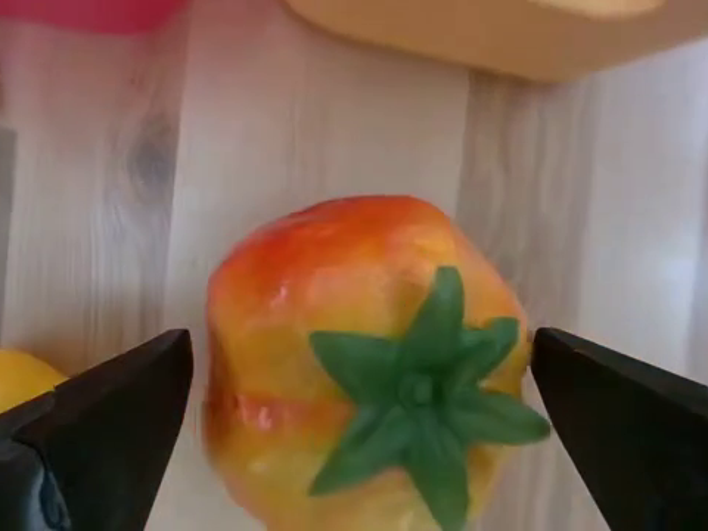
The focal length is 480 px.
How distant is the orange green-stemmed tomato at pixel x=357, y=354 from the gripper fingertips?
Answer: About 2.3 cm straight-line.
